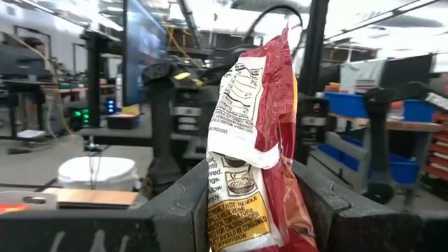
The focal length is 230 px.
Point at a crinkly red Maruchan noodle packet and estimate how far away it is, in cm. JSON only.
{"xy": [259, 220], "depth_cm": 7.3}
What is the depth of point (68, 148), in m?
3.378
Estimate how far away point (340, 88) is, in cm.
286.9
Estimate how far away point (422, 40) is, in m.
4.076
